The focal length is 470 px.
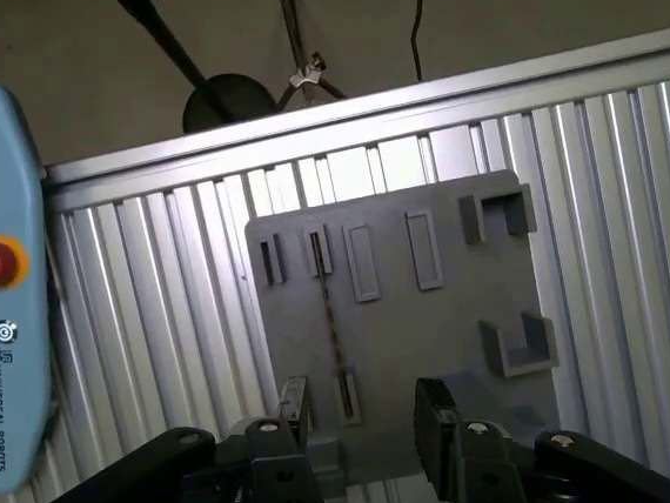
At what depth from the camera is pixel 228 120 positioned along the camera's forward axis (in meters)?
1.06

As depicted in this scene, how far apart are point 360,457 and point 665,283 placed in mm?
268

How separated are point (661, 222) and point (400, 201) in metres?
0.20

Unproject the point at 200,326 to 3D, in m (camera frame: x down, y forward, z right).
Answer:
(0.058, 0.356, -0.105)

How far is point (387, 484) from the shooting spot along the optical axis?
358 mm

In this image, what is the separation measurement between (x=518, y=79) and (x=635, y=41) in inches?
3.46

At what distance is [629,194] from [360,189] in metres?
0.20

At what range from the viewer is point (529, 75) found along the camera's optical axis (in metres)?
0.35

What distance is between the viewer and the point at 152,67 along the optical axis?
109.2cm

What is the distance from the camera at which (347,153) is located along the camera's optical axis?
1.156ft

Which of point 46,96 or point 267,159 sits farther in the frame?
point 46,96

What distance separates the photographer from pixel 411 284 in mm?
345

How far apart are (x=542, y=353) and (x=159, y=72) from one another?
42.15 inches

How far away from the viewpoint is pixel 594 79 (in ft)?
1.15

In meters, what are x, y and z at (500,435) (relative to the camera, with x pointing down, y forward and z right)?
(0.043, 0.108, 0.039)

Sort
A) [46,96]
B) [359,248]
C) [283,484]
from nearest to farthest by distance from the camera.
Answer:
1. [283,484]
2. [359,248]
3. [46,96]

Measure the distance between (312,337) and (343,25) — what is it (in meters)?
0.96

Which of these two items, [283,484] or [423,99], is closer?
[283,484]

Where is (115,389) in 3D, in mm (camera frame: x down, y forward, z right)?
(109, 356, -173)

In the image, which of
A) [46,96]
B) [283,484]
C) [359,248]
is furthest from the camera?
[46,96]

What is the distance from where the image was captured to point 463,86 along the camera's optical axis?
1.149ft

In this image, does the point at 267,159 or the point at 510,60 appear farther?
the point at 510,60

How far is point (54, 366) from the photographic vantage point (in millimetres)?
358
